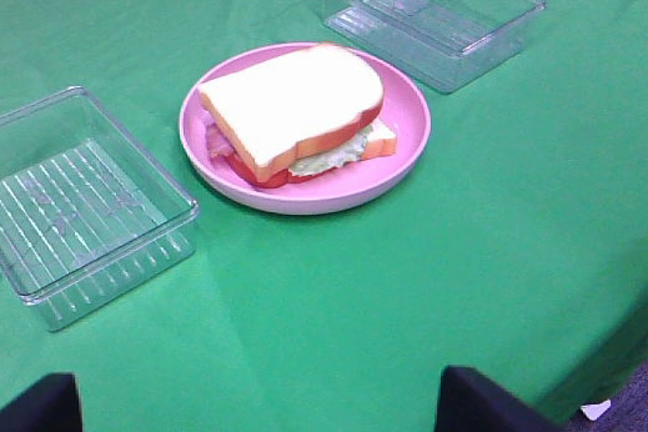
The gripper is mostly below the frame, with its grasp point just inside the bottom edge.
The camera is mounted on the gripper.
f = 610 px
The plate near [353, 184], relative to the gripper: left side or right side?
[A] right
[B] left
A
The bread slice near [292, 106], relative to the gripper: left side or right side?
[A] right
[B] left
A
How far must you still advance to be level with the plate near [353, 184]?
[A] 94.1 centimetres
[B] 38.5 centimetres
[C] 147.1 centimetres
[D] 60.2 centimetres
B
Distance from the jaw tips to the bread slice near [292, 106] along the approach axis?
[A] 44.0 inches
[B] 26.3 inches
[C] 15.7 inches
C
